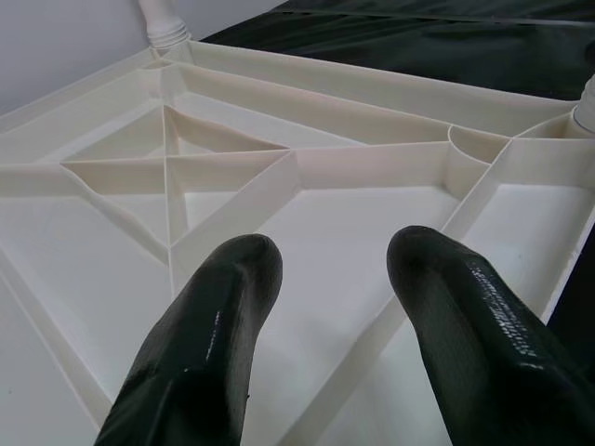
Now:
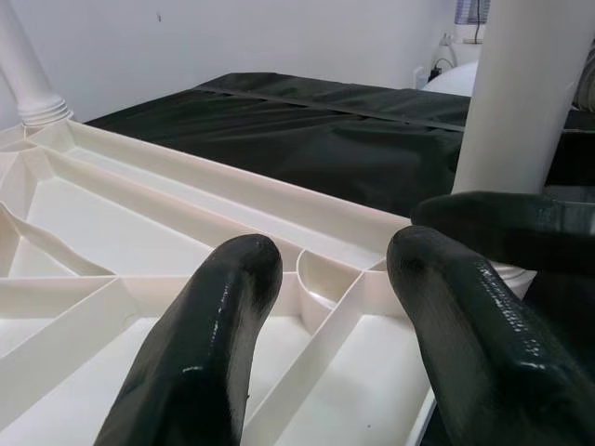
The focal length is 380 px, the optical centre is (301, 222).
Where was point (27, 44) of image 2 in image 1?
out of view
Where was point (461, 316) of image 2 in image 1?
on the gripper
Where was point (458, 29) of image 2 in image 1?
out of view
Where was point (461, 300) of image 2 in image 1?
on the gripper
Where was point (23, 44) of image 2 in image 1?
out of view
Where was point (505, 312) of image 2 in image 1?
on the gripper
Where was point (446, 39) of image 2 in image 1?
out of view
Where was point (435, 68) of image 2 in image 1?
out of view
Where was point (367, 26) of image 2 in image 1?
out of view
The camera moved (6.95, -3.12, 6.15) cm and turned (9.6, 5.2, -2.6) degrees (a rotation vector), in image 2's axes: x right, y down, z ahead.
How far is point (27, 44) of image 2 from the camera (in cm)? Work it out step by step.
In image 1: out of view, so can't triangulate
Depth by eye ≈ 38.0 cm
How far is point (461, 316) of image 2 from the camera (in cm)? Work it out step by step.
In image 1: it moves with the camera, so can't triangulate
Depth by eye ≈ 6.4 cm
